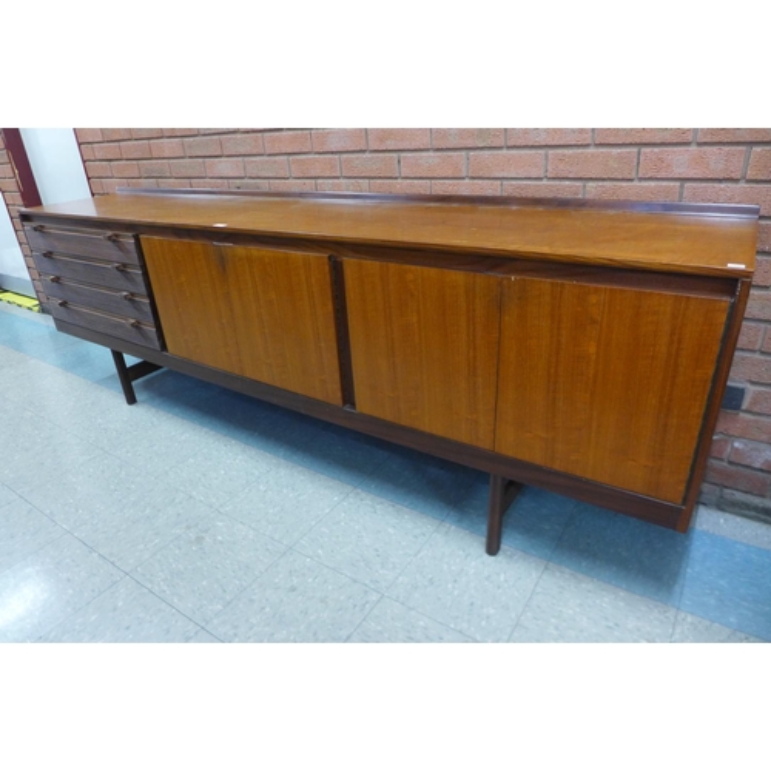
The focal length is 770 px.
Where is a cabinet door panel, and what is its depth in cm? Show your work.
Position in the image: (606, 381)
Edges: (501, 344), (702, 412)
Size in pixels = √((702 - 501)² + (412 - 344)²) = 212 px
True size ≈ 42.4 cm
Distance from the camera = focal length · true size / size in pixels = 770 · 42.4 / 212 = 154.0 cm
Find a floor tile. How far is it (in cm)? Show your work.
Position in the image: (295, 606)
Edges: (207, 625), (377, 592)
Size in pixels = √((377 - 207)² + (625 - 592)²) = 173 px
True size ≈ 41.1 cm
Distance from the camera = focal length · true size / size in pixels = 770 · 41.1 / 173 = 182.9 cm
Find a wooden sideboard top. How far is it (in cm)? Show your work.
Position in the image: (455, 225)
Edges: (36, 207), (751, 238)
Size in pixels = √((751 - 36)² + (238 - 207)²) = 716 px
True size ≈ 168.1 cm
Distance from the camera = focal length · true size / size in pixels = 770 · 168.1 / 716 = 180.8 cm
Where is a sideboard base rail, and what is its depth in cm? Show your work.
Position in the image: (414, 440)
Edges: (57, 329), (686, 528)
Size in pixels = √((686 - 57)² + (528 - 329)²) = 660 px
True size ≈ 152.5 cm
Distance from the camera = focal length · true size / size in pixels = 770 · 152.5 / 660 = 177.9 cm
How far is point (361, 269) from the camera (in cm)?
177.0
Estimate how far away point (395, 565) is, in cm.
194.2
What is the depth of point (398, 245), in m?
1.69
